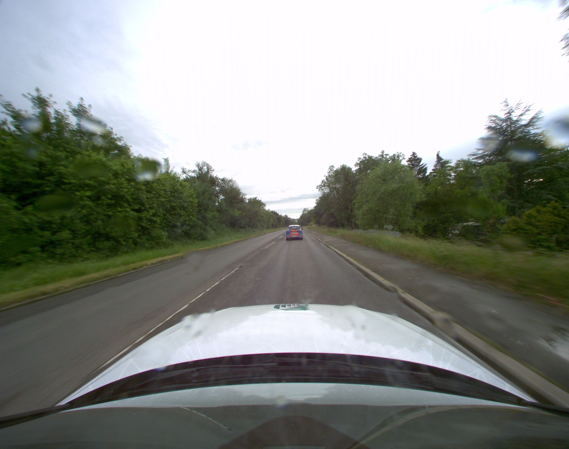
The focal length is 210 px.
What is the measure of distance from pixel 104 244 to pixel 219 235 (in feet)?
48.9

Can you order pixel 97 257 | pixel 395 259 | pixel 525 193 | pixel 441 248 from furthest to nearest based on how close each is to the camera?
pixel 525 193, pixel 97 257, pixel 395 259, pixel 441 248

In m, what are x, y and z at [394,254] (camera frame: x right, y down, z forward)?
(4.55, 1.33, 9.15)

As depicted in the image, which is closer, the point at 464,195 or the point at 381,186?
the point at 381,186

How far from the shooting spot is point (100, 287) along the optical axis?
6191 millimetres

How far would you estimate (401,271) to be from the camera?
623 cm

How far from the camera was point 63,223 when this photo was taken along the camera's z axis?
9.93 m

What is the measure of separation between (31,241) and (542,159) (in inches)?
1333

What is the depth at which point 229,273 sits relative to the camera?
6846mm

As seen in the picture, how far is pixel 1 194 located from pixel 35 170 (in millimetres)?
1715

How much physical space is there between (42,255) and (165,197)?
9577 millimetres

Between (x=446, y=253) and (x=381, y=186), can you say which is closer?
(x=446, y=253)

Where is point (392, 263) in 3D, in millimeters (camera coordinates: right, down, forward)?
(3611, 1387, 7371)

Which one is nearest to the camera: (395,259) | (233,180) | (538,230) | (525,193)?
(395,259)

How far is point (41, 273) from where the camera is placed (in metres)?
7.24

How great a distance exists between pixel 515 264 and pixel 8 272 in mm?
14622

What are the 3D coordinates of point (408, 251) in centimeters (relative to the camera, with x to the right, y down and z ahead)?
(483, 113, 857)

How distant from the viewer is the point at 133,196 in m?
13.8

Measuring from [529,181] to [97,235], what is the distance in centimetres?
3340

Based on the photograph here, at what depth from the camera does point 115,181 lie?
40.3ft

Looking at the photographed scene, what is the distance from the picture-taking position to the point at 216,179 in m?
28.1

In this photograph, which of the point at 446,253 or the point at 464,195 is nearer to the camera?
the point at 446,253

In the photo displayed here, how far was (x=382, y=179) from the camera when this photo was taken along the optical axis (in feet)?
59.0
